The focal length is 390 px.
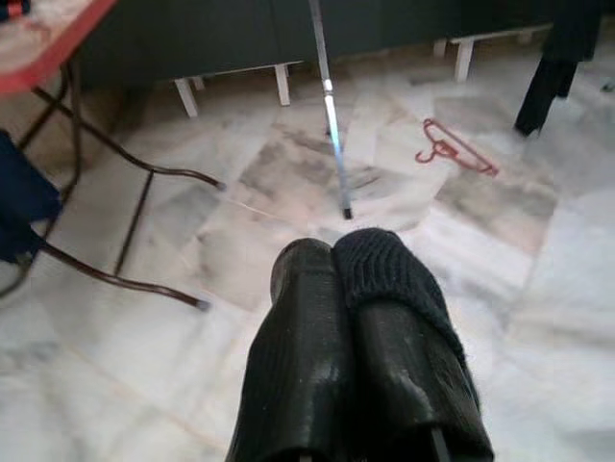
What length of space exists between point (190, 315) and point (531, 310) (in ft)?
2.609

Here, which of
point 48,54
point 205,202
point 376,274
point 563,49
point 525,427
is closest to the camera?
point 376,274

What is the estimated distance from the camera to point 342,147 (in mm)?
1349

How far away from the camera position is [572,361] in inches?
31.43

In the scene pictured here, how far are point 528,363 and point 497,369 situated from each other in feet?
0.222

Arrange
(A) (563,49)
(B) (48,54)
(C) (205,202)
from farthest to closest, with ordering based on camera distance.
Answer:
(C) (205,202) → (A) (563,49) → (B) (48,54)

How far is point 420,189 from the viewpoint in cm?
116.5

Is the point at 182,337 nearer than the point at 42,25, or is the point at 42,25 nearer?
the point at 42,25

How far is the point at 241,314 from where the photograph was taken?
3.087 ft

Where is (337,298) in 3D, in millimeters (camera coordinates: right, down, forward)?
(5, 12, 69)

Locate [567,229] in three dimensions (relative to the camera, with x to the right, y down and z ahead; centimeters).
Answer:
(66.5, 0.1, 100.4)

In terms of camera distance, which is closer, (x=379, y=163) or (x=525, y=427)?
(x=525, y=427)

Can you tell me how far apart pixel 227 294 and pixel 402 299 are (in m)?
0.958

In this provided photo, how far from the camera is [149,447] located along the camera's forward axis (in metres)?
0.774

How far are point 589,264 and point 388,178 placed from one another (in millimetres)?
566

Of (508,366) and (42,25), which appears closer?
(42,25)

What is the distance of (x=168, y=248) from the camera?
1112 mm

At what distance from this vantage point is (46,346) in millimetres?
934

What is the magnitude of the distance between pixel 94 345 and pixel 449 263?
0.883 meters

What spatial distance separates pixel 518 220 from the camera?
3.411 feet

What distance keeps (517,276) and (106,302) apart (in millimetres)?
1028

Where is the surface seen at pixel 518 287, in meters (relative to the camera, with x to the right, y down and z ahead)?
(0.488, 0.136, 0.912)

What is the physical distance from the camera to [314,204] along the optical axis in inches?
46.15
